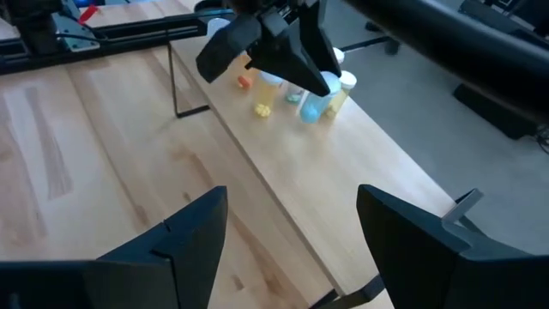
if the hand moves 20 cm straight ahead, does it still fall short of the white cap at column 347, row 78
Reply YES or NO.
YES
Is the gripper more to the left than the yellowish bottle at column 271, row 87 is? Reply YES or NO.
NO
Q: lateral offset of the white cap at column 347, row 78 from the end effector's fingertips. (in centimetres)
right: 7.9 cm
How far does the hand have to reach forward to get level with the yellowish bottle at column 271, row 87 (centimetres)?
roughly 22.9 cm
